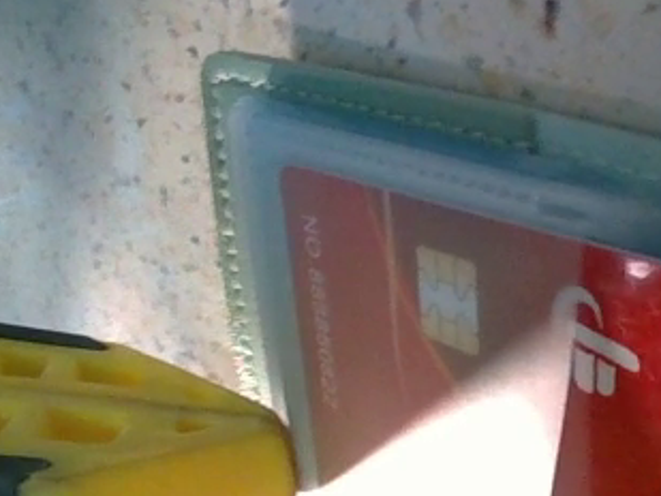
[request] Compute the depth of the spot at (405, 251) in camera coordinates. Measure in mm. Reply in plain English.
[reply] From the lens, the spot at (405, 251) is about 92 mm away.
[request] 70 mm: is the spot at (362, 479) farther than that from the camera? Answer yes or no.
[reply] Yes
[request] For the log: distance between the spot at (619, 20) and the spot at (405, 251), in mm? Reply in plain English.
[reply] Between the spot at (619, 20) and the spot at (405, 251), the distance is 33 mm.
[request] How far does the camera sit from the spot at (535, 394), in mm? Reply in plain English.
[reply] Along the camera's viewing axis, the spot at (535, 394) is 82 mm out.
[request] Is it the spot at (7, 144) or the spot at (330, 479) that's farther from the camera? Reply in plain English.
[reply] Measured from the camera, the farther of the spot at (7, 144) and the spot at (330, 479) is the spot at (7, 144).
